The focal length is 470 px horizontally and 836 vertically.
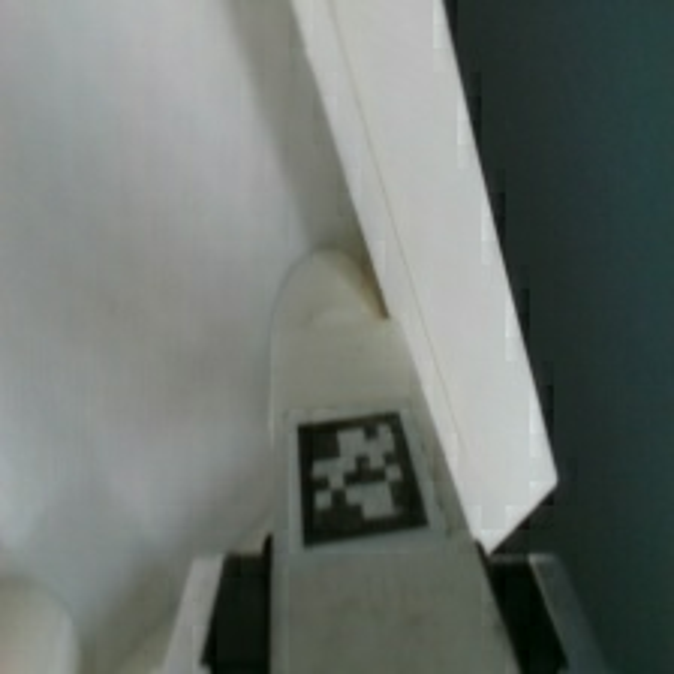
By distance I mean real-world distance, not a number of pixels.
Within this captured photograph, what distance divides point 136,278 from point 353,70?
71 millimetres

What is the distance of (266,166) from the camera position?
13.0 centimetres

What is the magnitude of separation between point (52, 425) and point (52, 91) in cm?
5.5

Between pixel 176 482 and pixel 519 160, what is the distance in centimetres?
11.7

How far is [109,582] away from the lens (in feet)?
0.498

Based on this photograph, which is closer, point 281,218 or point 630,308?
point 281,218

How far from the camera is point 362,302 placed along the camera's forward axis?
0.402ft

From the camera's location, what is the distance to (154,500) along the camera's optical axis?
0.148m

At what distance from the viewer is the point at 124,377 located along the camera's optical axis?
139 millimetres

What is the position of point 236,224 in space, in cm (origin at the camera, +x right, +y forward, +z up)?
(-2.9, 13.3, 1.7)

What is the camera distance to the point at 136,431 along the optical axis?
0.143 metres

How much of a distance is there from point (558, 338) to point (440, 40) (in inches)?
3.15

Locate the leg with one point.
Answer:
[422, 212]

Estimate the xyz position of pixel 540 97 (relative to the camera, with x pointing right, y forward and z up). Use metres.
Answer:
(0.056, 0.136, 0.038)

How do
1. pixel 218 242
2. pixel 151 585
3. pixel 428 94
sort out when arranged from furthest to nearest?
1. pixel 151 585
2. pixel 218 242
3. pixel 428 94

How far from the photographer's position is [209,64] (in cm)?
12.3

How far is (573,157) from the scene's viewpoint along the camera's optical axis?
0.141 meters

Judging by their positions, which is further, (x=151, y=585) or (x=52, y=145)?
(x=151, y=585)
